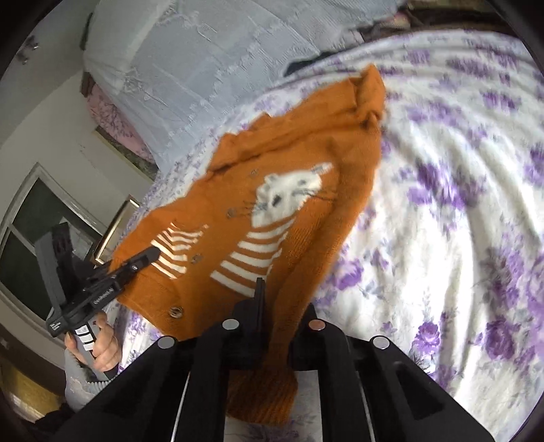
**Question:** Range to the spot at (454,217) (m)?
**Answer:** Estimated at 0.083 metres.

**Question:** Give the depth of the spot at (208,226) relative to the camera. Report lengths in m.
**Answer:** Roughly 0.226 metres from the viewpoint.

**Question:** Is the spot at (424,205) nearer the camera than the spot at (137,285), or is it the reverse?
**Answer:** The nearer one is the spot at (424,205).

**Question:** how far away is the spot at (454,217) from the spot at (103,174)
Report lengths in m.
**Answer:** Roughly 2.032 metres.

